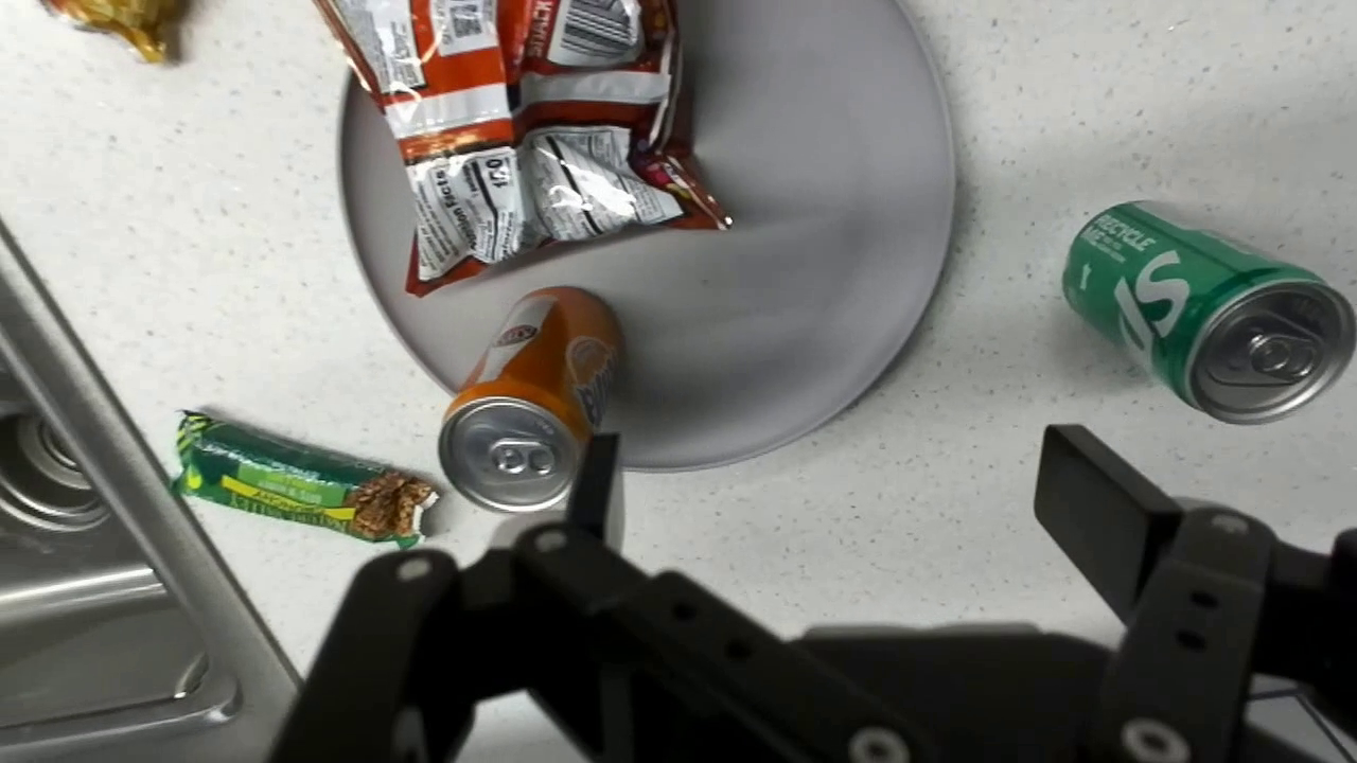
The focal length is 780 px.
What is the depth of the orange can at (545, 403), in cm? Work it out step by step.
Actual span ≈ 5.2 cm
Endpoints: (472, 372), (597, 426)
Span in pixels = sqrt((597 - 472)^2 + (426 - 372)^2) = 136 px
Depth = focal length * actual span / span in pixels = 780 * 5.2 / 136 = 29.8 cm
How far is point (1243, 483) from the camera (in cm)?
39.7
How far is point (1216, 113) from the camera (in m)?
0.319
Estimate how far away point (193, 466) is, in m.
0.395
